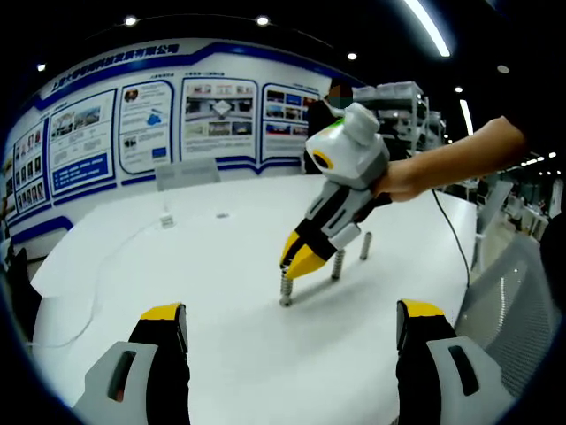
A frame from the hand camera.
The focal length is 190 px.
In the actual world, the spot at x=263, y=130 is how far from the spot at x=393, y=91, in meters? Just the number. 1.82
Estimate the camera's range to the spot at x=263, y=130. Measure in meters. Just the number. 2.20
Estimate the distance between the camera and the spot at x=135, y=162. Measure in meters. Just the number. 1.48
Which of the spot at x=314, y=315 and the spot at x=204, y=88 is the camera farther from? spot at x=204, y=88
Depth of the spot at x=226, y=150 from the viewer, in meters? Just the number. 2.05
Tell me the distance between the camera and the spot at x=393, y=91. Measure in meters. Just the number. 1.75
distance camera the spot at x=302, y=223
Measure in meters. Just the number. 0.23
